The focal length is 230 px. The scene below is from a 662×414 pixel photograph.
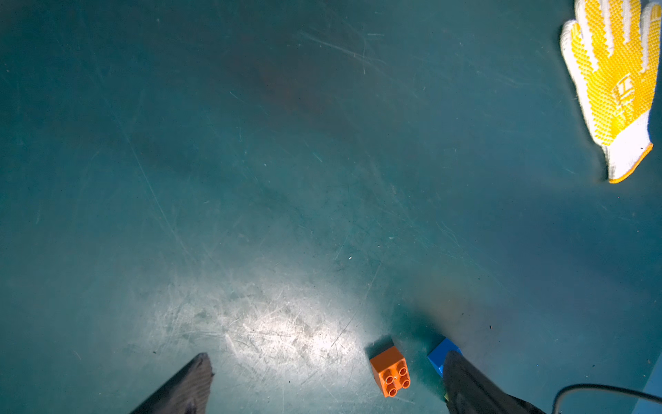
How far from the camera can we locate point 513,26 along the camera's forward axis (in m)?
0.221

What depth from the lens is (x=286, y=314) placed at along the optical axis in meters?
0.207

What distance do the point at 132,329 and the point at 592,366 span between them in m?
0.660

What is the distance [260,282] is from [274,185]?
0.077m

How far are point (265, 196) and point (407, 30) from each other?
0.174 metres

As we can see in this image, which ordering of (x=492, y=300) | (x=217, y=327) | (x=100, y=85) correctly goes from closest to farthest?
(x=100, y=85) → (x=217, y=327) → (x=492, y=300)

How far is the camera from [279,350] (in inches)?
8.32

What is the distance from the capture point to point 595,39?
0.240 meters

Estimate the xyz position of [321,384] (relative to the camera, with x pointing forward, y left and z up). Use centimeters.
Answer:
(23.2, 0.6, -15.6)

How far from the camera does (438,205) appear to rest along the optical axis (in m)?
0.234

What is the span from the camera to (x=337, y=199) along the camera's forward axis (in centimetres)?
20.1

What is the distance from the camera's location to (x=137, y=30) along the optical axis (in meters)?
0.143

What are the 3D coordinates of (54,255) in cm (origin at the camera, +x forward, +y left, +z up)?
(15.1, 17.8, -2.2)

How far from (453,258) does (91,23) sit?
335 millimetres

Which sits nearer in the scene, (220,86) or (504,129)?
(220,86)

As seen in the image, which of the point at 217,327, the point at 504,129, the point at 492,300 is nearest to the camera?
the point at 217,327

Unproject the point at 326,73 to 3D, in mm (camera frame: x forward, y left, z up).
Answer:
(179, 1, 105)

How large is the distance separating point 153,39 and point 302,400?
0.299m

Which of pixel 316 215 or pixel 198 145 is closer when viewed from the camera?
pixel 198 145

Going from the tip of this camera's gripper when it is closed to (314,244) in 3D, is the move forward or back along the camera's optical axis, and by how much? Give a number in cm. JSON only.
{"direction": "forward", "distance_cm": 10.7}

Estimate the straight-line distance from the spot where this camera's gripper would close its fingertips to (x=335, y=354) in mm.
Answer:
156

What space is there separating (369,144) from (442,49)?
10.4cm

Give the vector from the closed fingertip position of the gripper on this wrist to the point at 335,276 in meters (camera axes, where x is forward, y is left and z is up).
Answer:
(0.119, -0.008, 0.000)

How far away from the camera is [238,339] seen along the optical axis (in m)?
0.198

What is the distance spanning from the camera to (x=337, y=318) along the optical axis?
0.732ft

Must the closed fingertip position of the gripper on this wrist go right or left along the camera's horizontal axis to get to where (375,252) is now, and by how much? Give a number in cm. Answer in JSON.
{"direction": "right", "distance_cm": 4.6}
